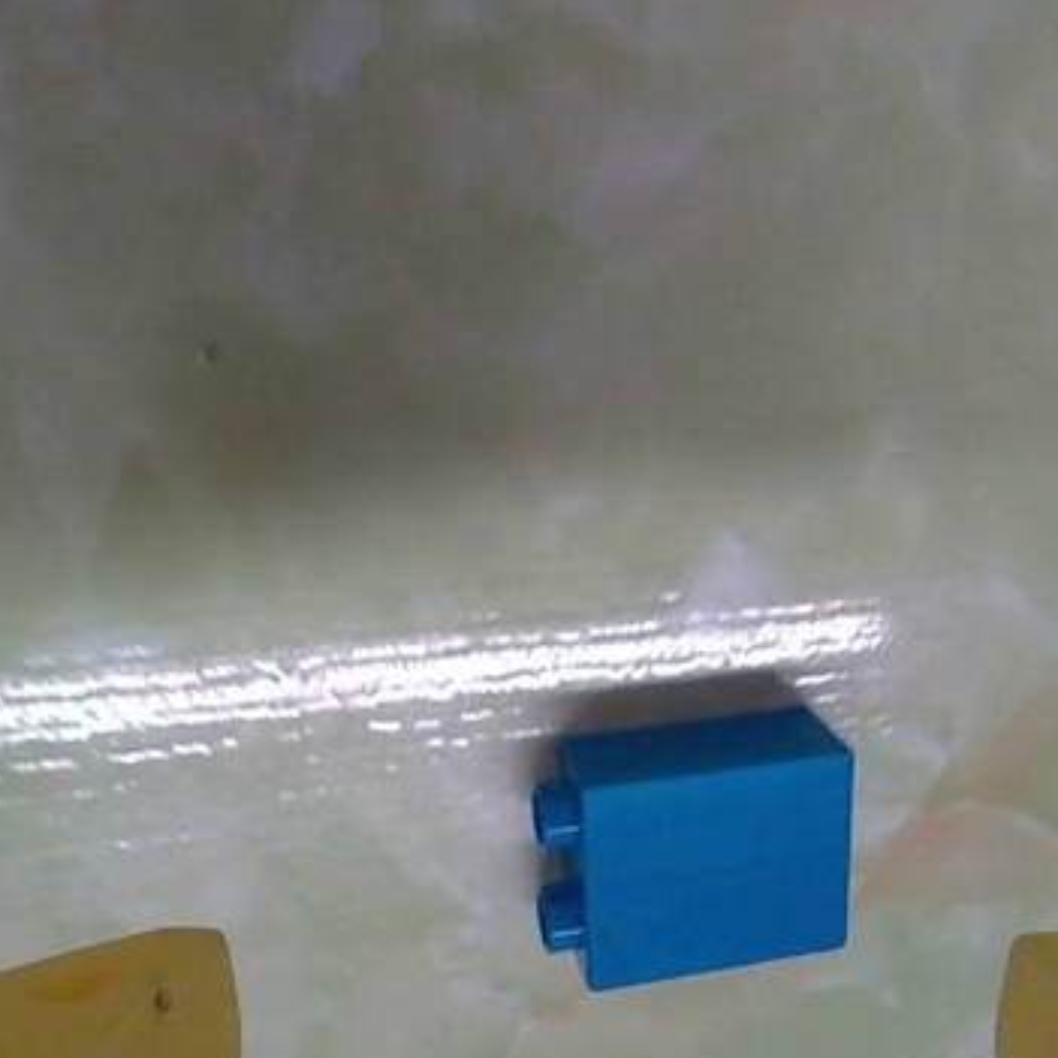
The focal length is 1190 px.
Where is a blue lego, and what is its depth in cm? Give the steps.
Pixel: (700, 836)
Endpoints: (681, 725), (711, 968)
Size in pixels = √((711 − 681)² + (968 − 725)²) = 245 px
Actual size ≈ 3.4 cm
Distance = focal length × actual size ÷ size in pixels = 1190 × 3.4 ÷ 245 = 16.5 cm
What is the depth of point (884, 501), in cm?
16.9
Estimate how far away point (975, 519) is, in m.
0.173
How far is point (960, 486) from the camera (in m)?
0.171
